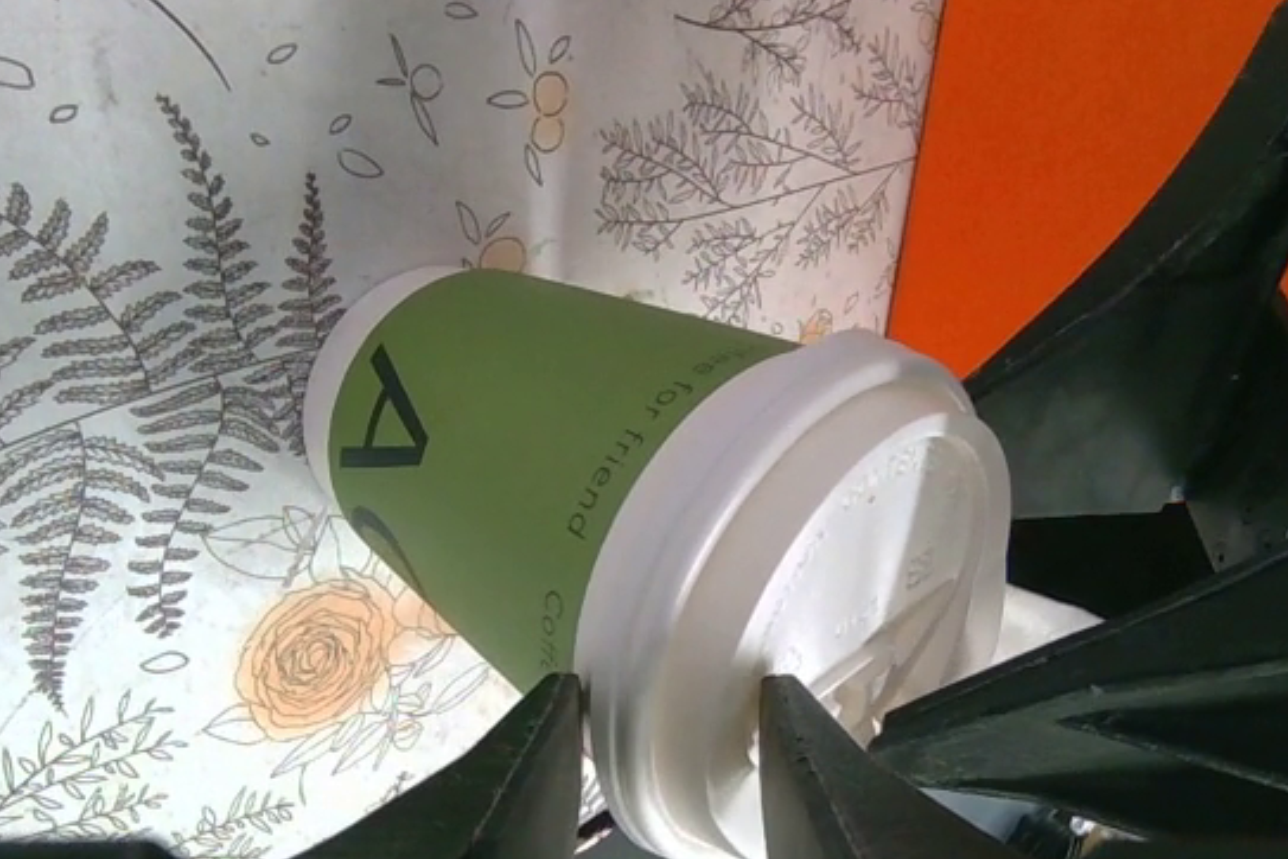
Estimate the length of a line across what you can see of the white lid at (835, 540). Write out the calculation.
True size: about 7.5 cm
Edges: (596, 755), (974, 416)
Size in pixels = sqrt((974 - 596)^2 + (755 - 416)^2) = 508 px
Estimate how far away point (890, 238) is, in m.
0.34
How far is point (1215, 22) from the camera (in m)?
0.27
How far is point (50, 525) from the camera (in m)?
0.18
